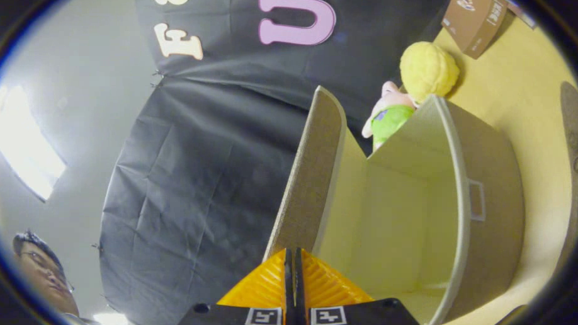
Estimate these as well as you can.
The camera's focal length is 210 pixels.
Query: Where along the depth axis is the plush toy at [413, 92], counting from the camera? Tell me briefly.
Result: About 39.2 centimeters.
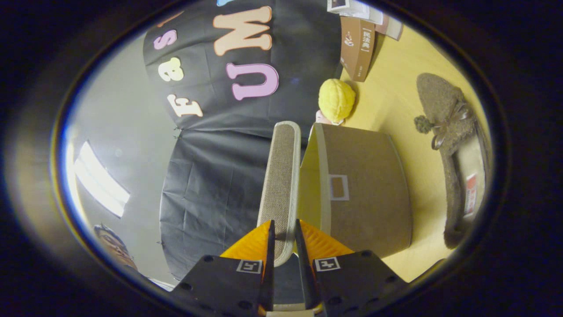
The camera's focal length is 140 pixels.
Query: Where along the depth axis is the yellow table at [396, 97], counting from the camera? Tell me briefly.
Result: About 19.9 centimeters.
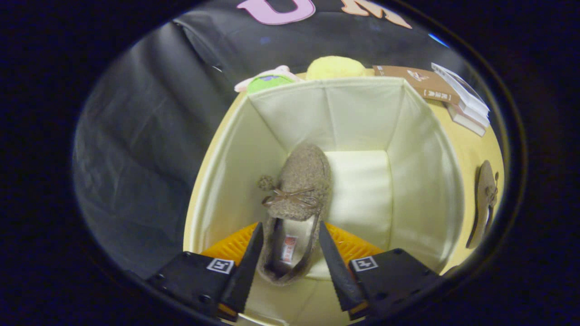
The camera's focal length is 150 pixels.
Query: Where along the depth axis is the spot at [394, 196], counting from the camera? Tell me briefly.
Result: About 19.4 centimeters.
